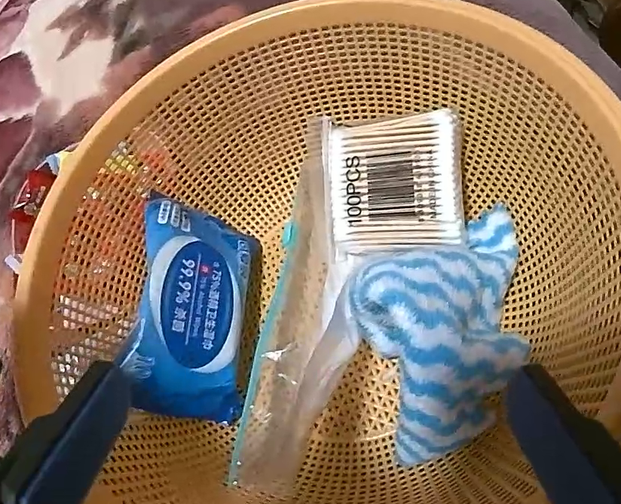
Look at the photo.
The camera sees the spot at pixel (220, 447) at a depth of 0.222 metres.
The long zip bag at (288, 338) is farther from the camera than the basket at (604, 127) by 0.090 metres.
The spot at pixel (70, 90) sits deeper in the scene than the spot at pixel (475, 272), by 0.195 metres.
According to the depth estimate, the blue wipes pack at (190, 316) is 0.223 metres from the camera.
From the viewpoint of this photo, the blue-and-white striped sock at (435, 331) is 0.163 metres away.
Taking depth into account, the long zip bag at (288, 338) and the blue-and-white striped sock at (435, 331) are 0.093 metres apart.
